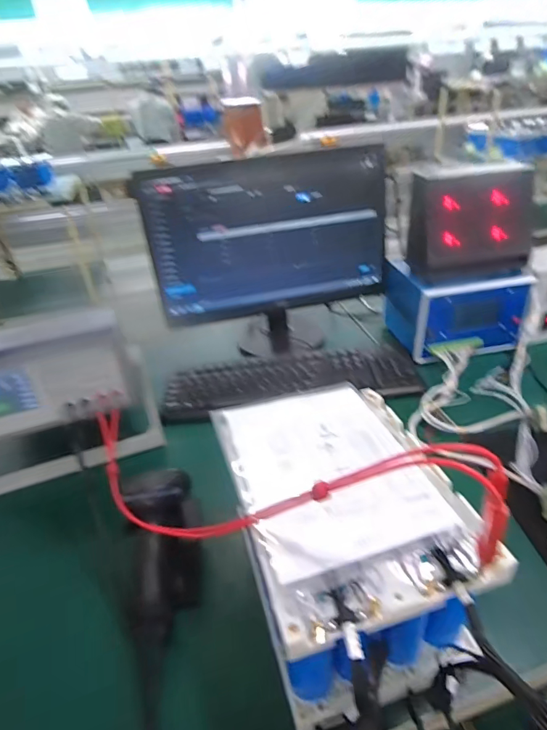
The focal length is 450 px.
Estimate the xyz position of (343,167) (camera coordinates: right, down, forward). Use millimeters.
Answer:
(123, -344, 790)

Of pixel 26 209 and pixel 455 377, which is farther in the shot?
pixel 26 209

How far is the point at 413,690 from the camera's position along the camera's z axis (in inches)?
14.88

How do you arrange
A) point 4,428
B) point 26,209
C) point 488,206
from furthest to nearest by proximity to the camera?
point 26,209 > point 488,206 > point 4,428

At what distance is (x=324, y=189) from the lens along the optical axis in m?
0.801

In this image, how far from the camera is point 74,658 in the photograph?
636 millimetres

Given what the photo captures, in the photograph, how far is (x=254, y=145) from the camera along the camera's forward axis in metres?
2.616

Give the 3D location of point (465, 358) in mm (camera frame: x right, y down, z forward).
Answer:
(341, -11, 783)

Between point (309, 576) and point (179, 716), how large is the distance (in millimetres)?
217

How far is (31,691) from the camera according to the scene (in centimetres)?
57.8

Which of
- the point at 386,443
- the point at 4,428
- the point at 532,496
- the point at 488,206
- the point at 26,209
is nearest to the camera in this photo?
the point at 386,443

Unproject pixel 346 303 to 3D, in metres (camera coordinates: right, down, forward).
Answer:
(0.167, -0.139, 1.023)

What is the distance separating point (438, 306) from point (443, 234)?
11.6cm

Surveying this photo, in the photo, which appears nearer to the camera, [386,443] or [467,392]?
[386,443]

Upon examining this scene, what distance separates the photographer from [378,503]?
36.7 centimetres

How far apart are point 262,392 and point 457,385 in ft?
1.087

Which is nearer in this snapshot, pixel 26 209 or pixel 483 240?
pixel 483 240

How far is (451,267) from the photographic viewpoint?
2.439 ft

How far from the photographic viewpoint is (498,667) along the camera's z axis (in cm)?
26.9

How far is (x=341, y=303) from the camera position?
1028mm

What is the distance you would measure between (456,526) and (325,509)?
0.343ft

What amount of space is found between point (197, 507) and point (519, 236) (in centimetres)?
67.2

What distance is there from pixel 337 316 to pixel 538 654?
0.727m
